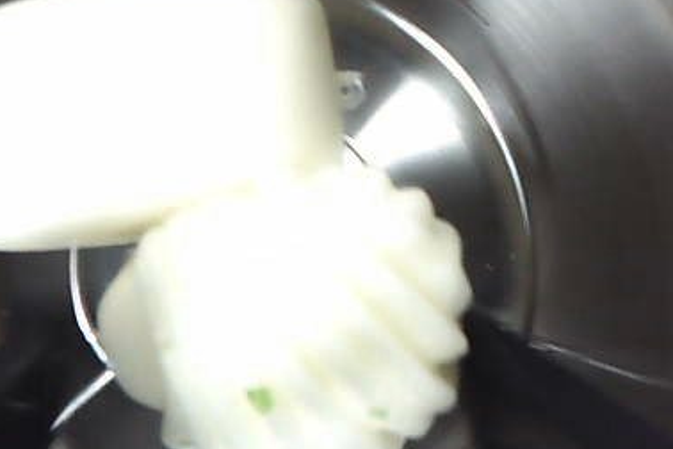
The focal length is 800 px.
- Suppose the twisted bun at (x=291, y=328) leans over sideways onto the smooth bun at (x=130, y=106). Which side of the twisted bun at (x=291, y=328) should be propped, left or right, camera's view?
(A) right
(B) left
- B
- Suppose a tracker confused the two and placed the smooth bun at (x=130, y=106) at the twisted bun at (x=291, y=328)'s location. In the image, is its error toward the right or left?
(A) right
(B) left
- A
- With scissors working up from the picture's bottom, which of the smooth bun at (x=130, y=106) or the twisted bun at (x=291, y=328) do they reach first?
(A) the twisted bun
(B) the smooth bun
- A
